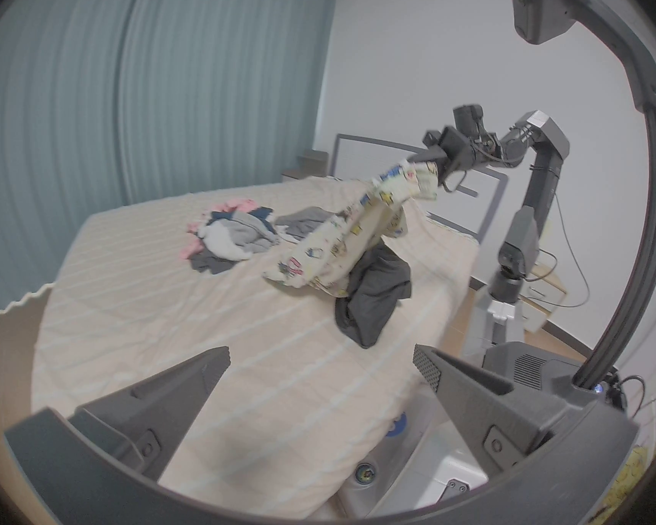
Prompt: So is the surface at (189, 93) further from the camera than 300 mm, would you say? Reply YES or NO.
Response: YES

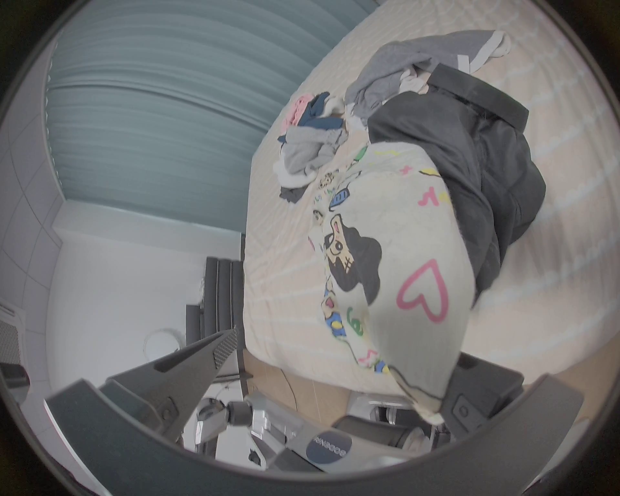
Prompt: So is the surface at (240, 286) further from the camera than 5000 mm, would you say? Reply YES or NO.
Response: NO

